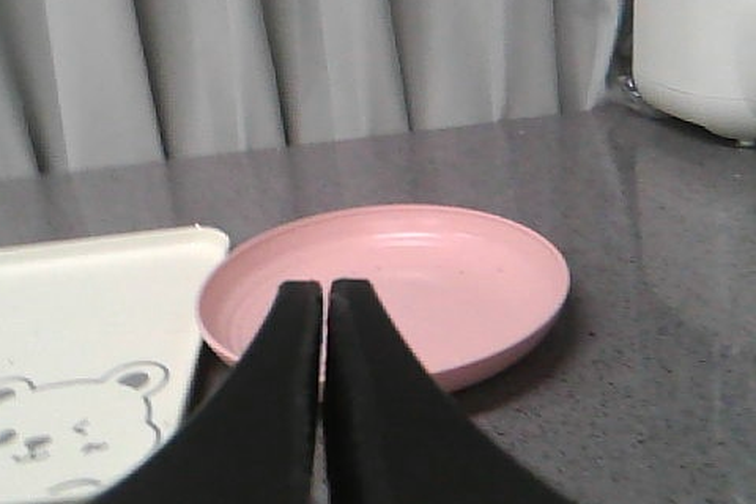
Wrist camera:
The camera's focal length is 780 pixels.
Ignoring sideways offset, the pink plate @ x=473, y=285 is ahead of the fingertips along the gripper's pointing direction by 0.281 m.
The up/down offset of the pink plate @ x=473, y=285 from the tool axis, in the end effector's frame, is 0.163 m down.
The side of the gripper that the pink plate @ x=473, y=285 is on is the right.
